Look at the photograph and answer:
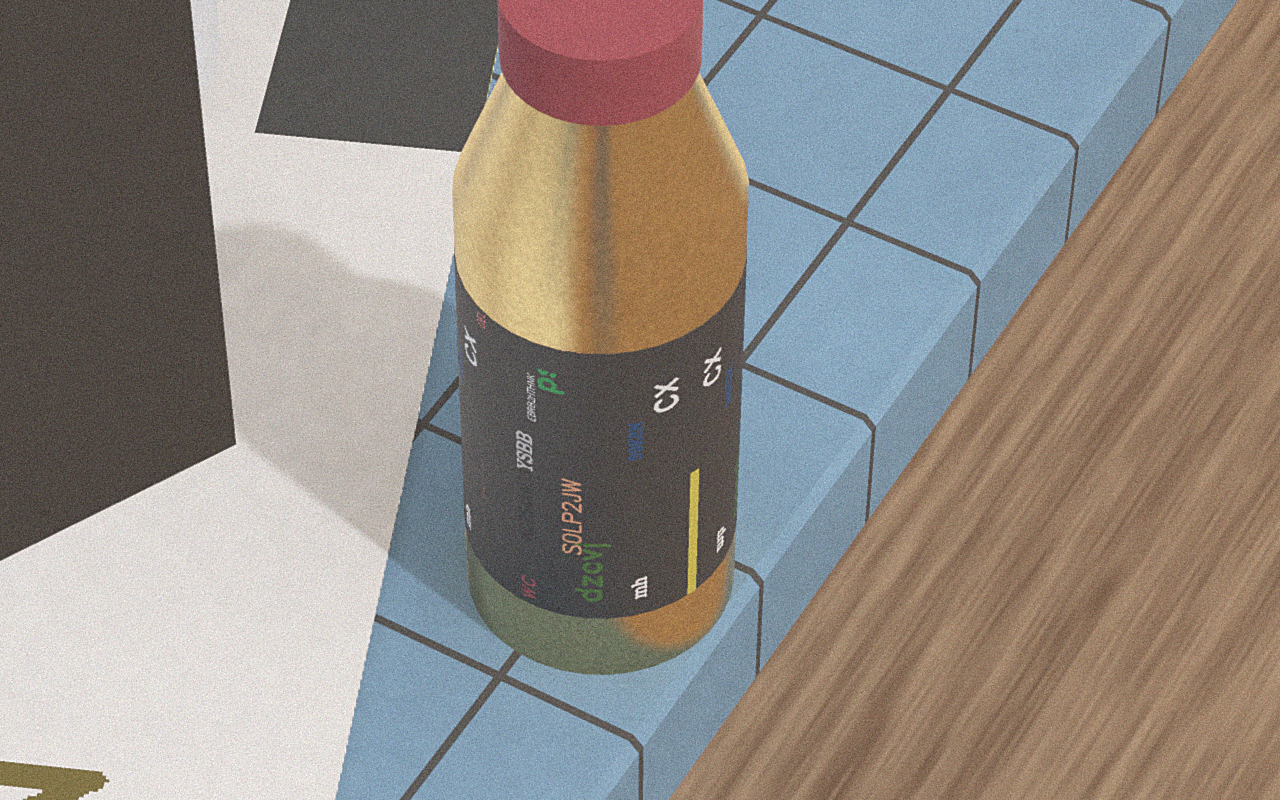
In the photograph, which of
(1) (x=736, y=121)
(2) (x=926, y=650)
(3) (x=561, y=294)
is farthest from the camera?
(2) (x=926, y=650)

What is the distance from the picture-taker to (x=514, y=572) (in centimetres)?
65.3

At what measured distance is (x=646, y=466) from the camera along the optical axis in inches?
24.74

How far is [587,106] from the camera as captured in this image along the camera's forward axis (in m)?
0.579

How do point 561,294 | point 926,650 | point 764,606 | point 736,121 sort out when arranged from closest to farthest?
point 561,294, point 764,606, point 736,121, point 926,650

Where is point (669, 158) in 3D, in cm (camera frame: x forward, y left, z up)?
(59.1, -0.4, 3.6)

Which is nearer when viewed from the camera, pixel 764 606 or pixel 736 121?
pixel 764 606

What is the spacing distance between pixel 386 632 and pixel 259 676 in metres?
0.023

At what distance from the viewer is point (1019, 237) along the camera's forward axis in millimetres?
741

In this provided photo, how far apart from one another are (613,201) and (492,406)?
51mm

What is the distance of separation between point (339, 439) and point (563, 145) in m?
0.127

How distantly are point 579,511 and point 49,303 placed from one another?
15.6cm

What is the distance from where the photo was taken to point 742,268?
0.618 m

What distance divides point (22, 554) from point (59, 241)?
20.1 centimetres

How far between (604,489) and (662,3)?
0.088 meters

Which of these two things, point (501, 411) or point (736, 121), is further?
point (736, 121)

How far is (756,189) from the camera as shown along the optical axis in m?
0.742

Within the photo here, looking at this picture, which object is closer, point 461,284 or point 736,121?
point 461,284

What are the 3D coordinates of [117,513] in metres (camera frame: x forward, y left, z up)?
(0.688, 0.089, -0.019)

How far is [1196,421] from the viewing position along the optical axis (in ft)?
5.584

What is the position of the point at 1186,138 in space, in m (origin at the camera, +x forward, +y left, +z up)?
(1.816, -0.247, 0.118)

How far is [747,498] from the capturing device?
0.692 meters

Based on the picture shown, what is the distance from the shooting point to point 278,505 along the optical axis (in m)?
0.689
